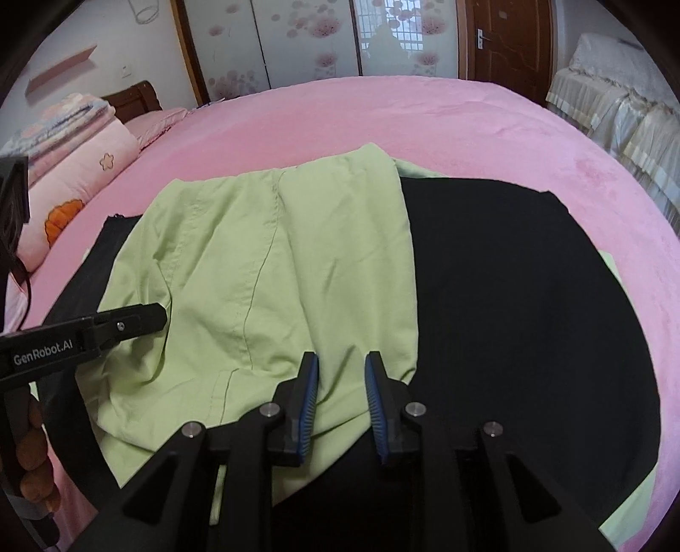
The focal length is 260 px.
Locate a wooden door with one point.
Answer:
[506,38]

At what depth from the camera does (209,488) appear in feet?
0.174

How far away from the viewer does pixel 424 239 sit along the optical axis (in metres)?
0.150

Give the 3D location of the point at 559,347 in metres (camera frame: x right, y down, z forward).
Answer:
(0.112, 0.028, 0.097)

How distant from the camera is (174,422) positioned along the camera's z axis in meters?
0.100

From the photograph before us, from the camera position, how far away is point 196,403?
107 mm

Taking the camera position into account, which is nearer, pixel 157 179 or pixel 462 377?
pixel 462 377

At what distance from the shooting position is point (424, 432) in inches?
2.59

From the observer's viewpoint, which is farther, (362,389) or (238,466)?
(362,389)

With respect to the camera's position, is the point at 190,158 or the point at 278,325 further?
the point at 190,158

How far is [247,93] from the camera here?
60.49 inches

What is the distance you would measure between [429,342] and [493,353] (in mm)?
33

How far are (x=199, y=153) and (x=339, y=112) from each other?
0.966 ft

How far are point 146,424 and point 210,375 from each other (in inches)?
2.03

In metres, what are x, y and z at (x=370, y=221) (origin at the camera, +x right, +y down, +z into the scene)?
(0.017, -0.041, 0.149)

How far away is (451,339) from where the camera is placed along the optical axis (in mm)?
113

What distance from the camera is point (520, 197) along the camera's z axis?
0.522 feet

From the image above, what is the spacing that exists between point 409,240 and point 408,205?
4.0cm
